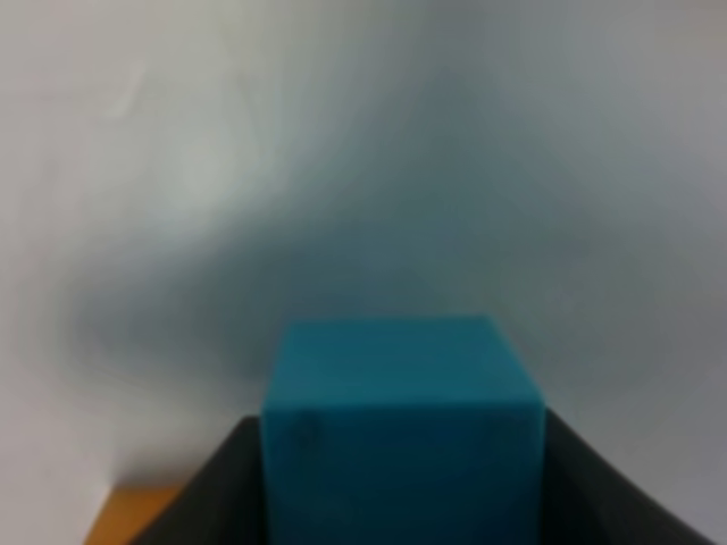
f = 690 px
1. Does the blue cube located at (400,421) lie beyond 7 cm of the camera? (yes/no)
Yes
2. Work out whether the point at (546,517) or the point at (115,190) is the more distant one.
Checking the point at (546,517) against the point at (115,190), the farther from the camera turns out to be the point at (115,190).
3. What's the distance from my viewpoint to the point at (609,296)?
From the lens, the point at (609,296) is about 14.5 cm away.
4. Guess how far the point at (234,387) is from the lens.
The distance between the lens and the point at (234,387) is 14.8 cm.
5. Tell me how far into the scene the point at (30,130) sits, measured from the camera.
The camera is separated from the point at (30,130) by 13.4 cm.
